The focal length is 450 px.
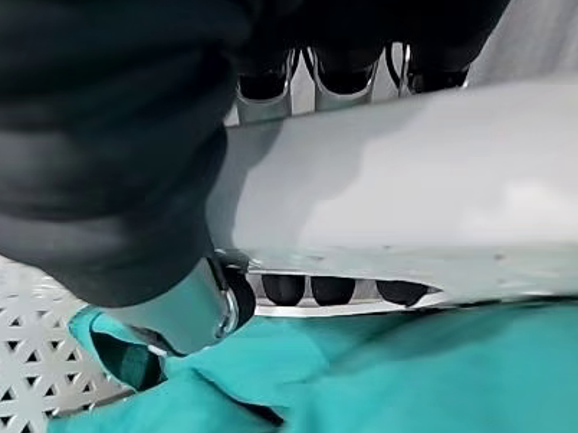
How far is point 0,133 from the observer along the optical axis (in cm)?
4.7

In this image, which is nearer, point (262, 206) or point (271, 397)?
point (262, 206)

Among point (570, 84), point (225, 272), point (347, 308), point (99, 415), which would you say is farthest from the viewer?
point (99, 415)

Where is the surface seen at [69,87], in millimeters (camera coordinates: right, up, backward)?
(-20, 12, -45)

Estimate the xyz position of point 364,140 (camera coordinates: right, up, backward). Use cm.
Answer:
(1.2, 1.2, -7.3)

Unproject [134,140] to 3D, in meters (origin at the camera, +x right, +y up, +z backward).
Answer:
(-0.017, 0.008, -0.051)

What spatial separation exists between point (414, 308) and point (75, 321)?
0.497 ft

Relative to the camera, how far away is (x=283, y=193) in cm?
7.9

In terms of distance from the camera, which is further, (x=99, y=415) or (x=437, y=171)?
(x=99, y=415)

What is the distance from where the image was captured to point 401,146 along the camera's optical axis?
70mm

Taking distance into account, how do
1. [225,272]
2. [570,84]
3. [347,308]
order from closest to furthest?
[570,84] → [225,272] → [347,308]

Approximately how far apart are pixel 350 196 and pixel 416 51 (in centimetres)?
3.7

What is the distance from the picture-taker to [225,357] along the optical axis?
15.5 cm

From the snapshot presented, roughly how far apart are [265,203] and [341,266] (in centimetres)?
2.5

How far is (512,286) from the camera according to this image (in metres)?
0.102

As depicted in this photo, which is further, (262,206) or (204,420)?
(204,420)

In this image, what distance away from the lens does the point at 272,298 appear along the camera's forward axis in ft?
0.404

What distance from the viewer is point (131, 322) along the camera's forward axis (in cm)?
8.2

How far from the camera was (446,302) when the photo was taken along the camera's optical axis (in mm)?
122

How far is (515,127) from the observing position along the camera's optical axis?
0.064 meters

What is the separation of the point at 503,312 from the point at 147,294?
91mm

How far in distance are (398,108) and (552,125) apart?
0.84 inches

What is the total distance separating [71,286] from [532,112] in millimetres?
72
